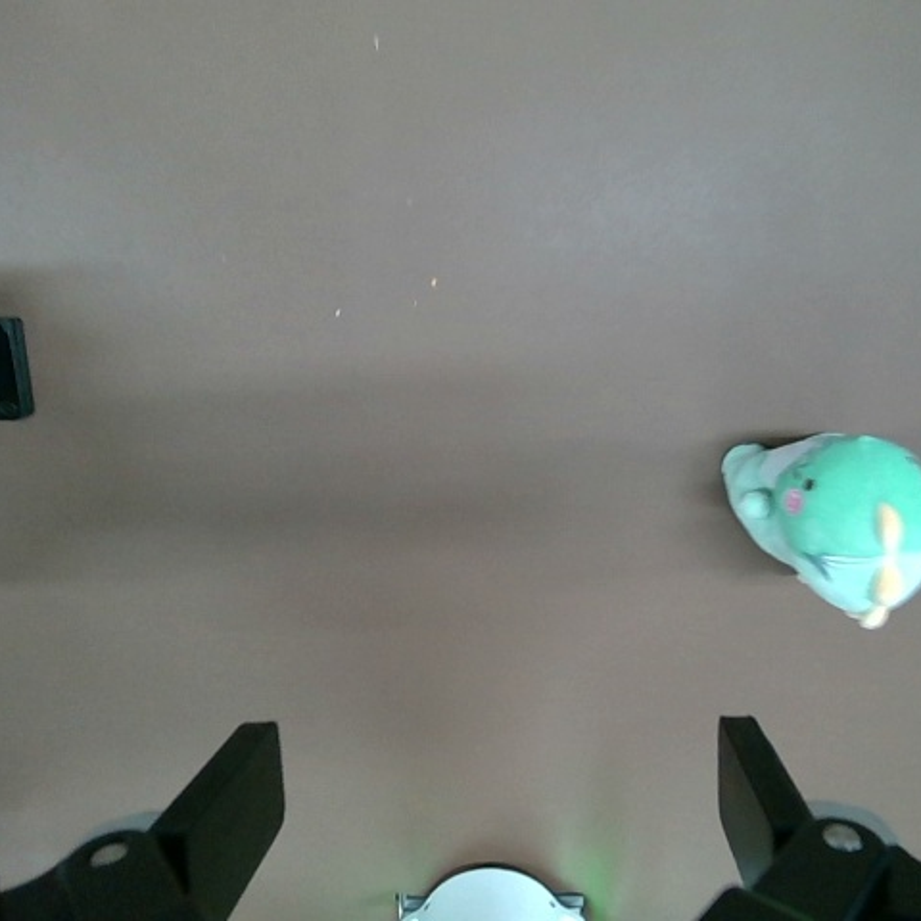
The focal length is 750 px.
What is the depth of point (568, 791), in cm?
71.1
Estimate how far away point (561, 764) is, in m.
0.703
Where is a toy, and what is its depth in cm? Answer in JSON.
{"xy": [841, 507], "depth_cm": 46.1}
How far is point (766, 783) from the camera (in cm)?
12.1
